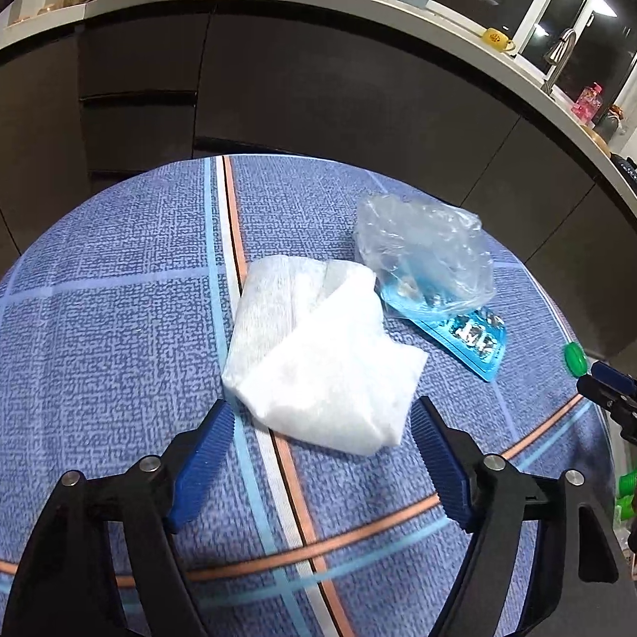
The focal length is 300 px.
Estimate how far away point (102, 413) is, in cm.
11.2
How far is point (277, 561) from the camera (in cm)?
10.3
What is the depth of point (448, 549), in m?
0.123
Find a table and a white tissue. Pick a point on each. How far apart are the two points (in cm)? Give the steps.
Table: pixel (88, 343), depth: about 12.5 cm
White tissue: pixel (323, 353), depth: about 14.1 cm
Offset across the image: about 12.8 cm
Depth offset = 14.1 - 12.5 = 1.6 cm
Distance = sqrt(offset across the image^2 + depth offset^2) = sqrt(12.8^2 + 1.6^2) = 12.9 cm
